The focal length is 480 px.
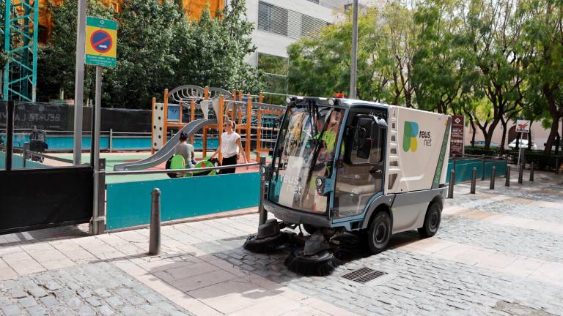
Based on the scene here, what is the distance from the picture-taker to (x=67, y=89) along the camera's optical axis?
27047mm

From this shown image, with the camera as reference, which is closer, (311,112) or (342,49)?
(311,112)

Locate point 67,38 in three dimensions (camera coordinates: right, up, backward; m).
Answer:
(-11.71, 6.54, -26.19)

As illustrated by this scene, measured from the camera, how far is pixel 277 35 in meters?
38.6

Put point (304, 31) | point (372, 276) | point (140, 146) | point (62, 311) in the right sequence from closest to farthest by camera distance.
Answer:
point (62, 311)
point (372, 276)
point (140, 146)
point (304, 31)

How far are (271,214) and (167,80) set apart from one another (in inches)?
804

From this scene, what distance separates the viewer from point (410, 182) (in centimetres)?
808

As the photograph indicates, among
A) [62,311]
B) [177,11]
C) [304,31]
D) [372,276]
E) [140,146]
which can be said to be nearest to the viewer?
[62,311]

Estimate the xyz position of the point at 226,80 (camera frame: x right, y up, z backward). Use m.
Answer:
(-3.42, 4.89, -30.02)

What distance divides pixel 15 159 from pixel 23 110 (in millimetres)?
14388

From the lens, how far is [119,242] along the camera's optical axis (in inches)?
288

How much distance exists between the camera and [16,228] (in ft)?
22.6

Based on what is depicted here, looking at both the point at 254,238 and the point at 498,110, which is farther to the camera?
the point at 498,110

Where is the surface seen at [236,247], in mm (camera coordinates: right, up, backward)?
(-703, -1401, -7484)

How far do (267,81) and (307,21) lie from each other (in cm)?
777

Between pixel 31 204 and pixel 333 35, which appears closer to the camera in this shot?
pixel 31 204

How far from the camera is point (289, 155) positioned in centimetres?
719

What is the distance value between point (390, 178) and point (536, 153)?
2464cm

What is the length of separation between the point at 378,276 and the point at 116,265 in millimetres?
3489

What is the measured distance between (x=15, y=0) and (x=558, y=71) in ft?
94.3

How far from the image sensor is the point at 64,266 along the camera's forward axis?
20.1 feet

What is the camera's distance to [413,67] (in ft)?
85.3

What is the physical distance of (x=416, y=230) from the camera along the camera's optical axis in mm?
9586
